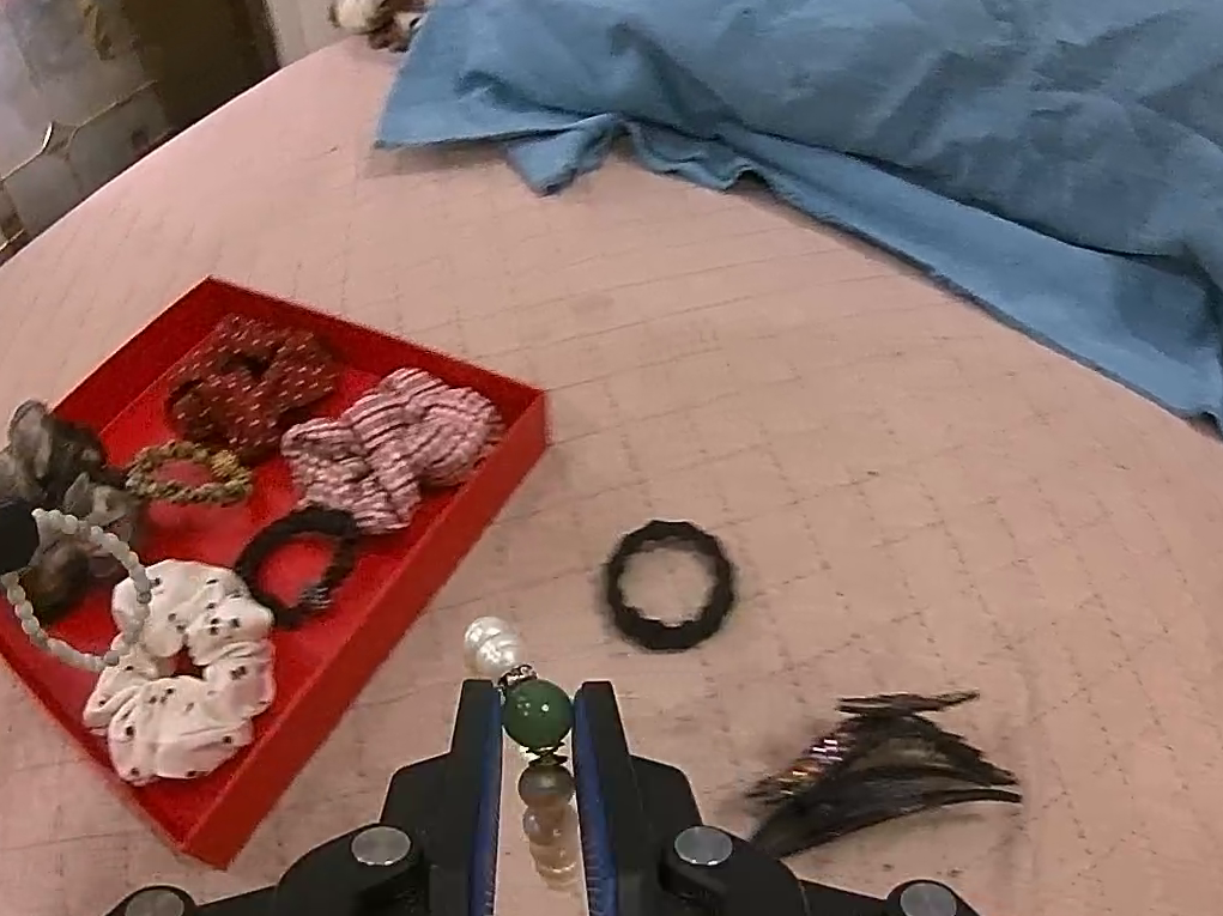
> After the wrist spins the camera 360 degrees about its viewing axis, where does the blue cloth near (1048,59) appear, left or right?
right
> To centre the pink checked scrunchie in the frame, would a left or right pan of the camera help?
left
